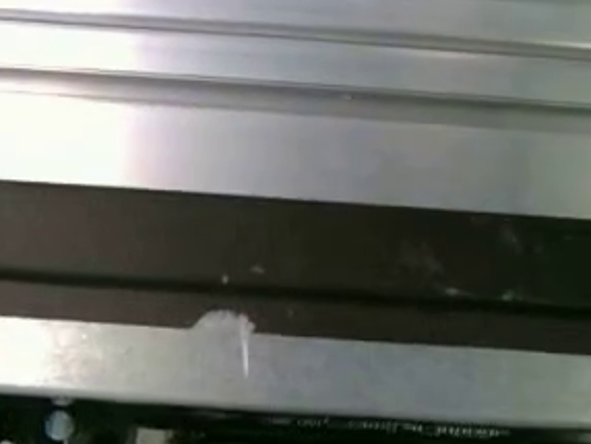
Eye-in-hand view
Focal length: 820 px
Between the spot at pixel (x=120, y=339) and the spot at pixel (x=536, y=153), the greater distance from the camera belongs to the spot at pixel (x=536, y=153).
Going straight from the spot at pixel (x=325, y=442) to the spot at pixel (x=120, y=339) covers 15.4 cm.
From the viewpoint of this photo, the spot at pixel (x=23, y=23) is 25.6 cm away.
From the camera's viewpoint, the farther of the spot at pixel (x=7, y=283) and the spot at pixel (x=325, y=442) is the spot at pixel (x=325, y=442).
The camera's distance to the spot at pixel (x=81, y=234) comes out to 7.2 cm.
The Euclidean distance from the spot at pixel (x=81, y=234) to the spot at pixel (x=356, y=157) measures 18.3 cm.
